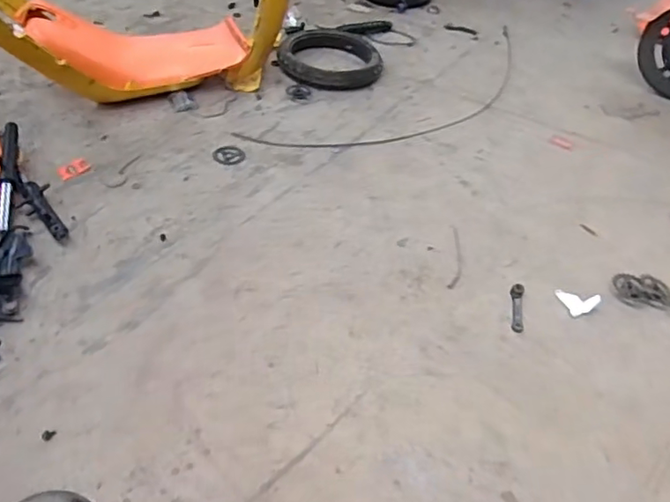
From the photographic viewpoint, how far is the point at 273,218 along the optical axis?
1.328 meters

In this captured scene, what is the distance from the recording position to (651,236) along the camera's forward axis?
1495mm

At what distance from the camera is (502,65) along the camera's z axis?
6.874ft

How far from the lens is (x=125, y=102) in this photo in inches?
66.56

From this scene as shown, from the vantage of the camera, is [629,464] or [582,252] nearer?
[629,464]

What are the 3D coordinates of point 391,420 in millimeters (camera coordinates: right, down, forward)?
(100, 301, 1028)

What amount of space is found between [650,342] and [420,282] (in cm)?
49.4

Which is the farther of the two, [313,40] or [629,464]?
[313,40]

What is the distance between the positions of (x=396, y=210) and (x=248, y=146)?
0.455m

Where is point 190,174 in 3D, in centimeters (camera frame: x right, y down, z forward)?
(-37.7, -20.1, 144.5)

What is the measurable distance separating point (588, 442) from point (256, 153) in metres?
1.034

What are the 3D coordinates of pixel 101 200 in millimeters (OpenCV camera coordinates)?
(-570, -126, 1347)

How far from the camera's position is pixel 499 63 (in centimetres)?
209.7

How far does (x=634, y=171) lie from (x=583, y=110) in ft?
1.157

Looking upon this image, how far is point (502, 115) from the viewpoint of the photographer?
1.849m

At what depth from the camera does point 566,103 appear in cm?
196.3

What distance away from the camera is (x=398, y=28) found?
2174mm

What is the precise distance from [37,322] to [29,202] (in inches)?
13.94

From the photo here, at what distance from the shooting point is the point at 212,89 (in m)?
1.716

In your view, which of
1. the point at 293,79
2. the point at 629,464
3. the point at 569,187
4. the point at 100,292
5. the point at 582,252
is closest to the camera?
the point at 629,464

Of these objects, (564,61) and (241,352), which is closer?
(241,352)

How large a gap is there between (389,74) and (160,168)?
2.859 ft

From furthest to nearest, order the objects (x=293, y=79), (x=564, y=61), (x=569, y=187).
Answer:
(x=564, y=61) > (x=293, y=79) > (x=569, y=187)
